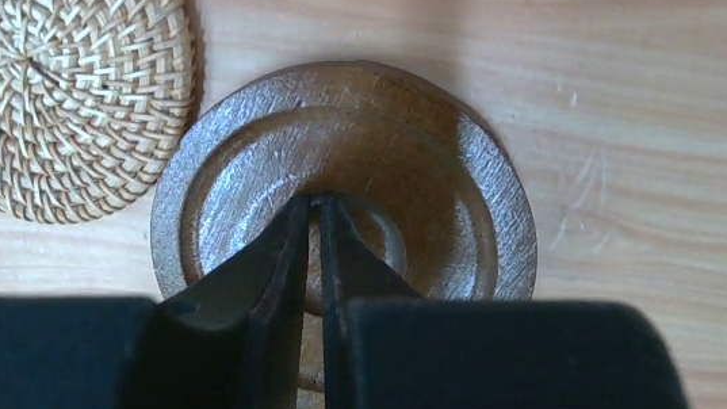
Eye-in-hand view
Prompt: On which side, left or right, of the fingers is the woven coaster at <37, 44>?
Response: left

Prompt: How much farther forward along the tool axis is the woven coaster at <37, 44> than the fingertips, in centimetres?
Response: 3.5

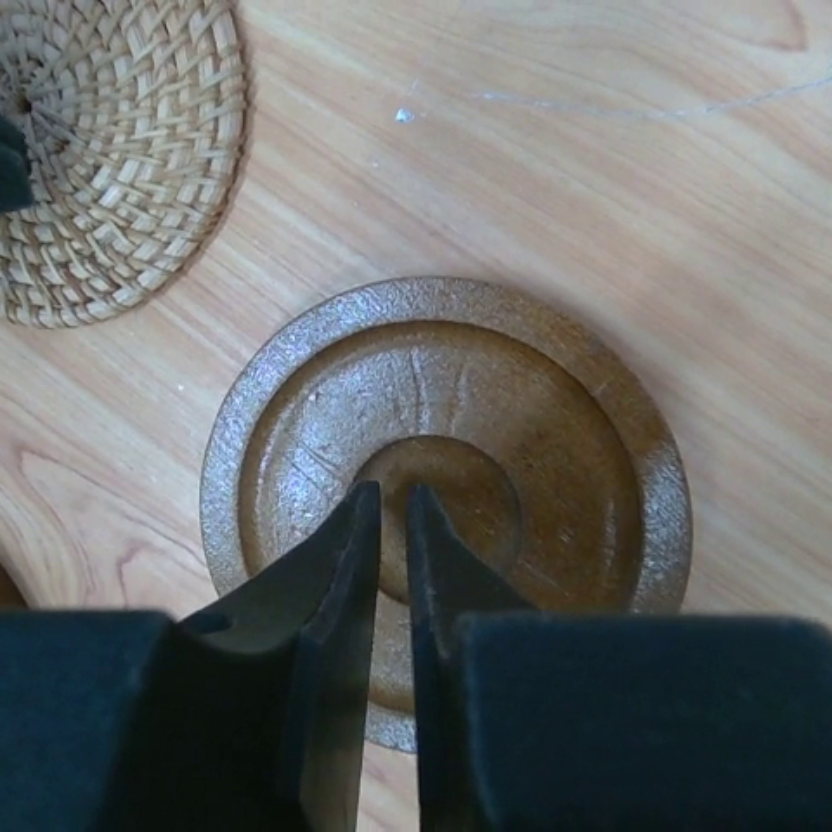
Prompt: On which side, left or right, of the fingers is the brown coaster at <565, 434>?
Response: right

Prompt: How much farther forward along the tool axis is the brown coaster at <565, 434> than the fingertips, in centimetres?
Response: 0.7

